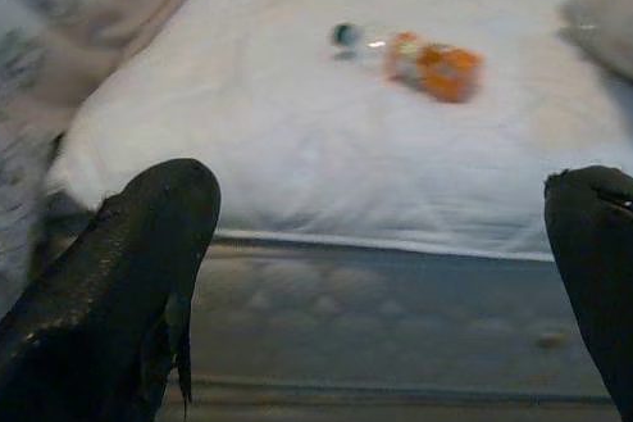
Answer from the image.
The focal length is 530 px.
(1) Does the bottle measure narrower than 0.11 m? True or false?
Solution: true
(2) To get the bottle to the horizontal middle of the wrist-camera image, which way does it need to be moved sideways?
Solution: left
